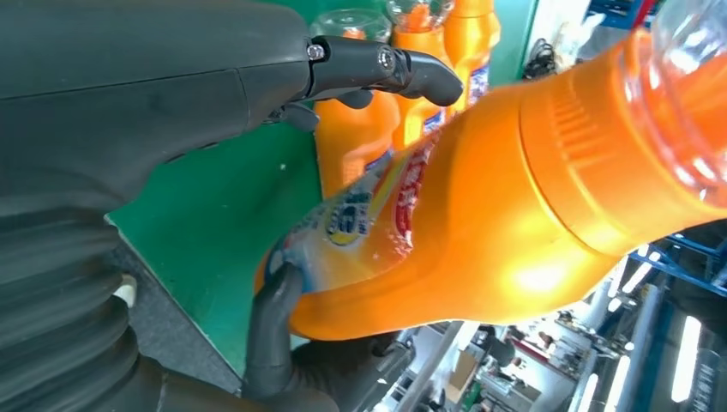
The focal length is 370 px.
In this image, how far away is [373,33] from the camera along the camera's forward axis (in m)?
0.283

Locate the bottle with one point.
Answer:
[480, 215]

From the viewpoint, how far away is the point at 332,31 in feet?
0.918

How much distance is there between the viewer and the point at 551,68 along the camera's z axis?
2.819ft
